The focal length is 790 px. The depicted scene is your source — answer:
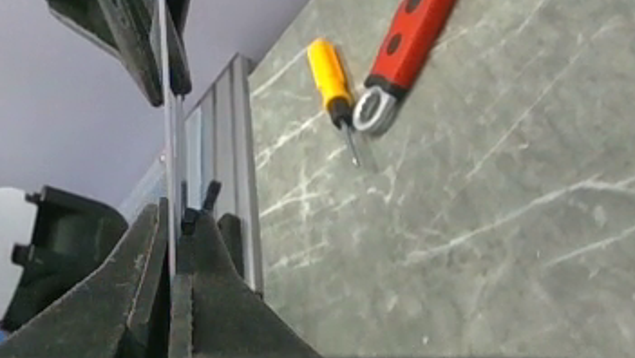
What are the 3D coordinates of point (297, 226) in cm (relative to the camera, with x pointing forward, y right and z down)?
(51.2, -1.4, 3.0)

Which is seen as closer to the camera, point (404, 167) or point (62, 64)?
point (404, 167)

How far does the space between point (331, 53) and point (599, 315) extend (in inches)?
11.77

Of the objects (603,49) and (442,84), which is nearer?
(603,49)

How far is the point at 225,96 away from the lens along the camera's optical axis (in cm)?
70.9

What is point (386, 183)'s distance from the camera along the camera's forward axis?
45.2 cm

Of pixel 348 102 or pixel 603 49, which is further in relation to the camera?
pixel 348 102

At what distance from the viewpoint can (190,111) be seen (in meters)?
0.764

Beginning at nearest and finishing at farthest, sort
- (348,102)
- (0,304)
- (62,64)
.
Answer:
(0,304) < (348,102) < (62,64)

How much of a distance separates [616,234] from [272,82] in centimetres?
37.5

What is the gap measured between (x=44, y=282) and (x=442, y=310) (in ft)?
0.714

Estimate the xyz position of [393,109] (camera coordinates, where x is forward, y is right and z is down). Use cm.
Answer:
(47.3, 4.3, -4.2)

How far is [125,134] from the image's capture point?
764 mm

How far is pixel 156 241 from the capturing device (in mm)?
120

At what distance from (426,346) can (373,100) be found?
167mm

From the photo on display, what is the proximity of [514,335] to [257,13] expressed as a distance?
0.436 meters

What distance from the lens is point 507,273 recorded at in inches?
13.75

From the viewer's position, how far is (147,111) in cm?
74.8

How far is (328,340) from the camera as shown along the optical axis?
0.435 m

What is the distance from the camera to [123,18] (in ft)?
0.621

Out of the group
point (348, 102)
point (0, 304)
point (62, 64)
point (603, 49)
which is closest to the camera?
point (603, 49)

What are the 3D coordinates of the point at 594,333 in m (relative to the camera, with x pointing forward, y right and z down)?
(0.304, 0.099, 0.055)

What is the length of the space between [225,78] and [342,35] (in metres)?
0.191
